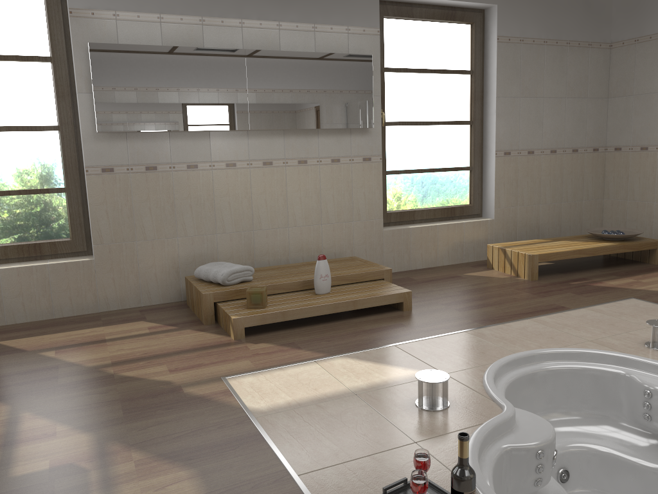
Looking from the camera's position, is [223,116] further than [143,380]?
Yes

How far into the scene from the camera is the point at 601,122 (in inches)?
239

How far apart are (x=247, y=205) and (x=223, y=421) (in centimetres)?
241

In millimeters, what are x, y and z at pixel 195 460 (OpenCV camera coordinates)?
(-496, 794, 2118)

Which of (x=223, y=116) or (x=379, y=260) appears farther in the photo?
(x=379, y=260)

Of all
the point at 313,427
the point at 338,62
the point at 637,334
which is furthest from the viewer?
the point at 338,62

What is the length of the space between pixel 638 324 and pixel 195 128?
10.8ft

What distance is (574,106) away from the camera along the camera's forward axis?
5.88 m

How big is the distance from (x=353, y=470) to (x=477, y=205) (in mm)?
4156

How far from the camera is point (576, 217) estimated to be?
6107 millimetres

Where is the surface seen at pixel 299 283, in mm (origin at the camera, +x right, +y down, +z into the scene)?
(-208, 262, 4048)

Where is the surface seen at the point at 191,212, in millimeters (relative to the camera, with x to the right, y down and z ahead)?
(-1059, -265, 4398)

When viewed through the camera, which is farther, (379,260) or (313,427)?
(379,260)

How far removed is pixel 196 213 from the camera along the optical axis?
441cm

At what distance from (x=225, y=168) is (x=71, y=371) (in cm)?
198

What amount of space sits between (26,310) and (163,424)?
217 centimetres

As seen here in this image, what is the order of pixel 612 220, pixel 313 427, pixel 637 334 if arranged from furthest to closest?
pixel 612 220, pixel 637 334, pixel 313 427

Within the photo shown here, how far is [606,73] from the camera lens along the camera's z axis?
601cm

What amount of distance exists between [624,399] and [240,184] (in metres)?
3.03

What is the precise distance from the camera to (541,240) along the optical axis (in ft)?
17.7

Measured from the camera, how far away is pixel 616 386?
2.96m

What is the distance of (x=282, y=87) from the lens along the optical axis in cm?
448

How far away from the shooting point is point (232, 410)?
2.53 meters
